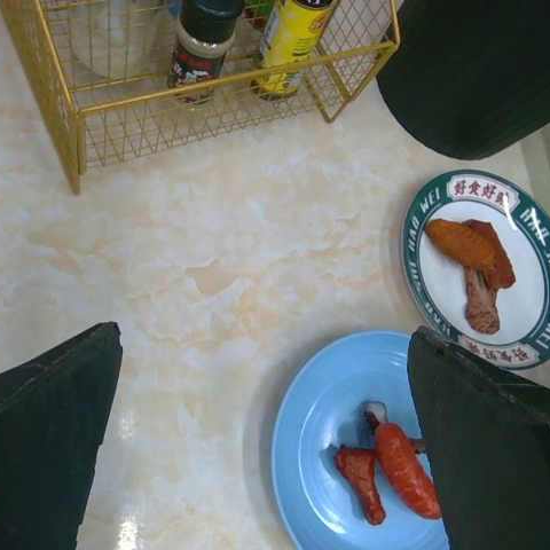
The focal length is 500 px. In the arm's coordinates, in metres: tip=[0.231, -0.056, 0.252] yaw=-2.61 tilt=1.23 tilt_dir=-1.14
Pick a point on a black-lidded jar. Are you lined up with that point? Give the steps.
Black-lidded jar: at (209, 45)
Spot straight below the gripper: (165, 406)
Gap right in the image ≈ -0.001 m
Gap up in the image ≈ 0.226 m
Image right, in the arm's axes = (cos(yaw), sin(yaw)) = (cos(-2.61), sin(-2.61)) = (-0.862, -0.507)
Image up, in the arm's axes = (-sin(yaw), cos(yaw)) = (0.507, -0.862)
Move = gap right × image right + gap up × image up = -0.001 × (-0.862, -0.507) + 0.226 × (0.507, -0.862) = (0.115, -0.194) m
Target = tip + move = (0.231, -0.056) + (0.115, -0.194) = (0.346, -0.250) m
Distance to move = √(0.115² + (-0.194)²) = 0.226 m
Lined up (within 0.02 m)? 0.226 ≥ 0.02, so no
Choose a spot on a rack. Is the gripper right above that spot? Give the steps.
Rack: at (131, 29)
Spot straight below the gripper: (165, 406)
Gap right in the image ≈ -0.052 m
Gap up in the image ≈ 0.250 m
Image right, in the arm's axes = (cos(yaw), sin(yaw)) = (cos(-2.61), sin(-2.61)) = (-0.862, -0.507)
Image up, in the arm's axes = (-sin(yaw), cos(yaw)) = (0.507, -0.862)
Move = gap right × image right + gap up × image up = -0.052 × (-0.862, -0.507) + 0.250 × (0.507, -0.862) = (0.172, -0.189) m
Target = tip + move = (0.231, -0.056) + (0.172, -0.189) = (0.403, -0.245) m
Distance to move = √(0.172² + (-0.189)²) = 0.256 m
Lined up (within 0.02 m)? 0.256 ≥ 0.02, so no
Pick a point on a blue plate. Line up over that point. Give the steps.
Blue plate: at (353, 375)
Spot straight below the gripper: (165, 406)
Gap right in the image ≈ 0.152 m
Gap up in the image ≈ 0.029 m
Image right, in the arm's axes = (cos(yaw), sin(yaw)) = (cos(-2.61), sin(-2.61)) = (-0.862, -0.507)
Image up, in the arm's axes = (-sin(yaw), cos(yaw)) = (0.507, -0.862)
Move = gap right × image right + gap up × image up = 0.152 × (-0.862, -0.507) + 0.029 × (0.507, -0.862) = (-0.116, -0.102) m
Target = tip + move = (0.231, -0.056) + (-0.116, -0.102) = (0.115, -0.158) m
Distance to move = √((-0.116)² + (-0.102)²) = 0.154 m
Lined up to begin with (within 0.02 m)? 0.154 ≥ 0.02, so no
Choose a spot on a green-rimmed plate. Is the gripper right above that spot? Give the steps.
Green-rimmed plate: at (464, 195)
Spot straight below the gripper: (165, 406)
Gap right in the image ≈ 0.283 m
Gap up in the image ≈ 0.214 m
Image right, in the arm's axes = (cos(yaw), sin(yaw)) = (cos(-2.61), sin(-2.61)) = (-0.862, -0.507)
Image up, in the arm's axes = (-sin(yaw), cos(yaw)) = (0.507, -0.862)
Move = gap right × image right + gap up × image up = 0.283 × (-0.862, -0.507) + 0.214 × (0.507, -0.862) = (-0.135, -0.328) m
Target = tip + move = (0.231, -0.056) + (-0.135, -0.328) = (0.096, -0.384) m
Distance to move = √((-0.135)² + (-0.328)²) = 0.355 m
Lined up (within 0.02 m)? 0.355 ≥ 0.02, so no
